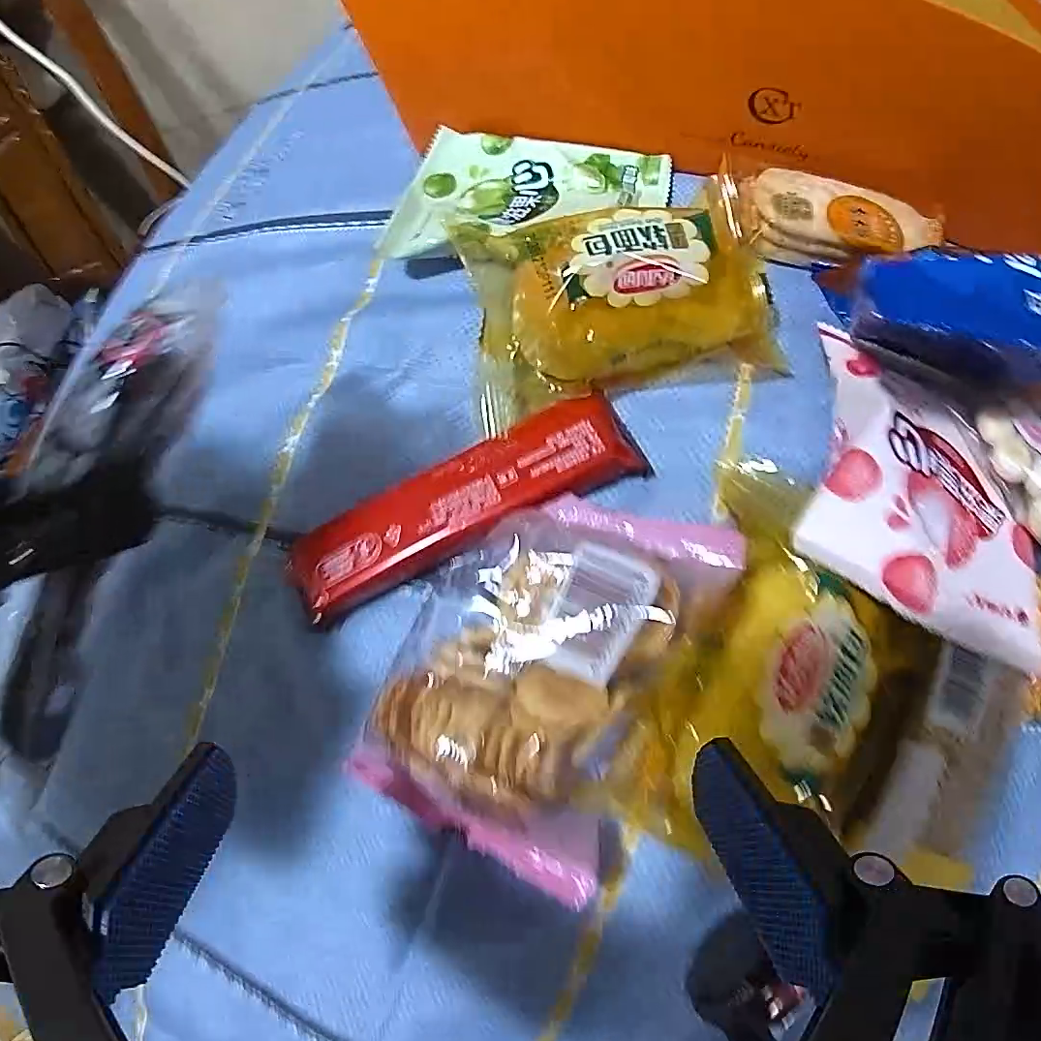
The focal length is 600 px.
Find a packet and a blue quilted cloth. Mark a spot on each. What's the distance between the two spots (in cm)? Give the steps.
Packet: at (508, 700), depth ≈ 14.4 cm
Blue quilted cloth: at (347, 1006), depth ≈ 16.0 cm
Difference in the image plane ≈ 12.4 cm
Depth difference = 16.0 - 14.4 = 1.6 cm
Straight-line distance = √(difference in the image plane² + depth difference²) = √(12.4² + 1.6²) = 12.5 cm
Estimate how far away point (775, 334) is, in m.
0.177
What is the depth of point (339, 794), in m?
0.180
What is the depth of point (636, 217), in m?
0.146
